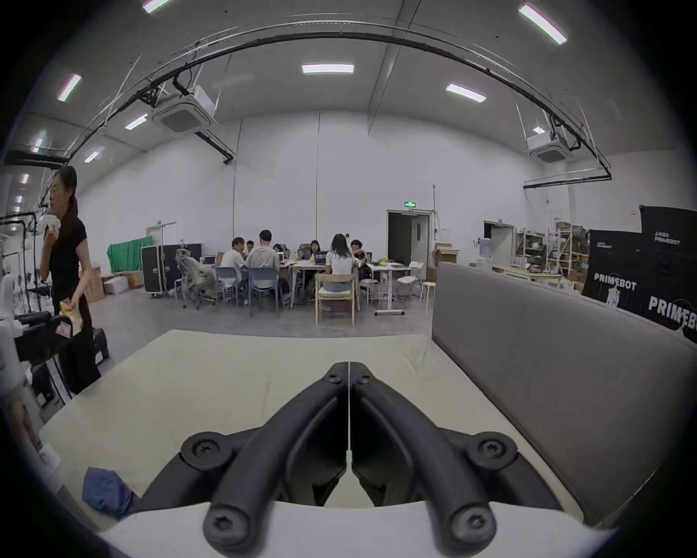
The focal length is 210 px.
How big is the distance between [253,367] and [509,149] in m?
10.558

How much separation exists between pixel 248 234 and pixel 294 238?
1.450 m

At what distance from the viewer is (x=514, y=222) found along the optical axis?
6.403 m

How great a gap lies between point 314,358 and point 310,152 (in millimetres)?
6132

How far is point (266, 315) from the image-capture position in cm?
322.4

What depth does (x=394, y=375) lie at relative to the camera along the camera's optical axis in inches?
35.90

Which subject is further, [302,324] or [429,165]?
[429,165]

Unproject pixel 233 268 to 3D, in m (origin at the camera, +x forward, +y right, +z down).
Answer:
(3.082, -1.899, -0.185)

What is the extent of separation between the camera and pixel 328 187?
5660 millimetres

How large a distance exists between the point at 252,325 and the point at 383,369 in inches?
92.67

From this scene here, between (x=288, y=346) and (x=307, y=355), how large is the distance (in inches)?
6.20

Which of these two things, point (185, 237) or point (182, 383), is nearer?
point (182, 383)

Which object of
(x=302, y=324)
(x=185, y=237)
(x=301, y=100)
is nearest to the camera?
(x=302, y=324)

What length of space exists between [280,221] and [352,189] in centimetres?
231.0

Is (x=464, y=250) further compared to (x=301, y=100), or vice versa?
(x=464, y=250)

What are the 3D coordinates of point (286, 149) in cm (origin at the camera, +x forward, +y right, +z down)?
(531.7, -187.2, -396.3)

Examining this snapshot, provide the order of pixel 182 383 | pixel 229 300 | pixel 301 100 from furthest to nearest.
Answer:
pixel 301 100
pixel 229 300
pixel 182 383

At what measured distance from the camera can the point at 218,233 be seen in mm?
5557

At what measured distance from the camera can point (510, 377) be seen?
0.550m

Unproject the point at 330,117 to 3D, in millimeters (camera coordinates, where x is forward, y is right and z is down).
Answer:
(5237, -569, -5108)

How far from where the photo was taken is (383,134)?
5478 millimetres

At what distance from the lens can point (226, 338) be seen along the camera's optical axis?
1241 mm

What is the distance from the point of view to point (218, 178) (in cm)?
524.5
